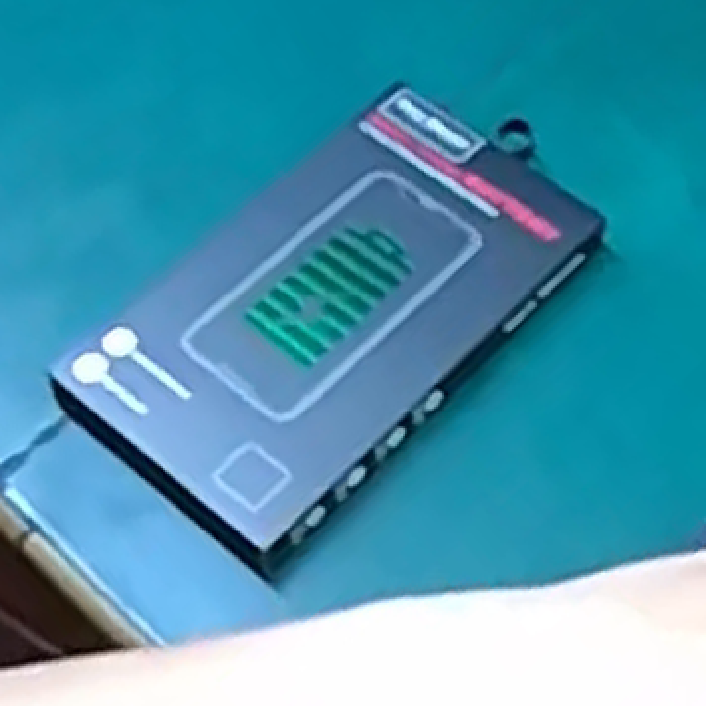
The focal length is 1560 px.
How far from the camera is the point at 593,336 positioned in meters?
0.420

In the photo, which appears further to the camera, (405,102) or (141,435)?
(405,102)

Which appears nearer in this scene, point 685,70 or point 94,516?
point 94,516

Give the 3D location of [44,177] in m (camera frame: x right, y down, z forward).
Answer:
(-0.088, -0.050, 0.454)

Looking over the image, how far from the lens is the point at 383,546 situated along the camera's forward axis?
39.1 centimetres

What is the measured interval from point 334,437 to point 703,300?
0.380ft

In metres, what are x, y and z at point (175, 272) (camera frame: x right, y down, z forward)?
(-0.047, -0.021, 0.416)

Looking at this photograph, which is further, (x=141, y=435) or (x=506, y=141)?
(x=506, y=141)

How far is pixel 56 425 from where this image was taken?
40.7 cm

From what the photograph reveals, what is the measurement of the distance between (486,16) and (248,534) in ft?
0.625

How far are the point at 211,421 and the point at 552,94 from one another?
0.152m

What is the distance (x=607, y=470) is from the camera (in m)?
0.399

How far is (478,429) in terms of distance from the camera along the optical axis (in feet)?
1.321

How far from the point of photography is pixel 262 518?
0.376 metres

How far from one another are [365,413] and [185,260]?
6.9cm

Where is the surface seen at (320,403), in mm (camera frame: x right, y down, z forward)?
(-8, 12, 391)

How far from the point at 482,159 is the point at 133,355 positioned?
0.112 meters

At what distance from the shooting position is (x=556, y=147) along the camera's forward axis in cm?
44.9

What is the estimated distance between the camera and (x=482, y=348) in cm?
40.3

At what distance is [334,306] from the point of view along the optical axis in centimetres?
40.7

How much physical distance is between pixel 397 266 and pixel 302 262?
2.5 centimetres
